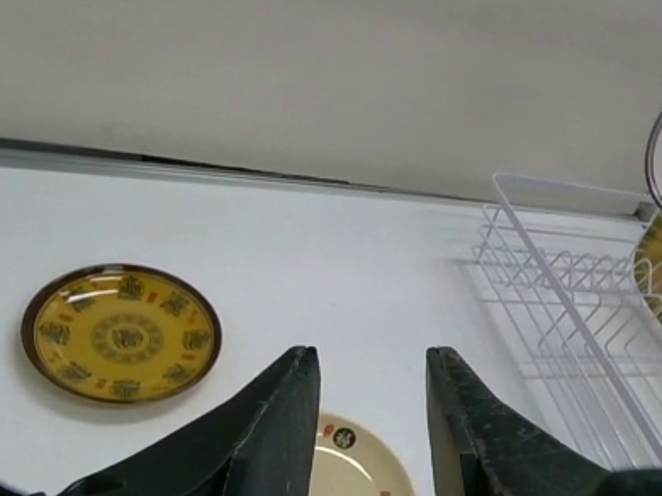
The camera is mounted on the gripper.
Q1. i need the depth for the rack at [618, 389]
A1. From where the picture was taken, the rack at [618, 389] is about 66.0 cm away.

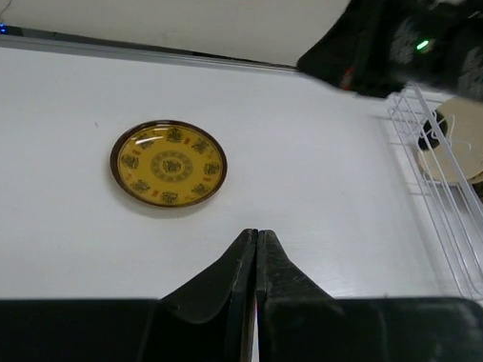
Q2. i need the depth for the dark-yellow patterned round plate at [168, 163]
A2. From where the picture was taken, the dark-yellow patterned round plate at [168, 163] is about 48.5 cm away.

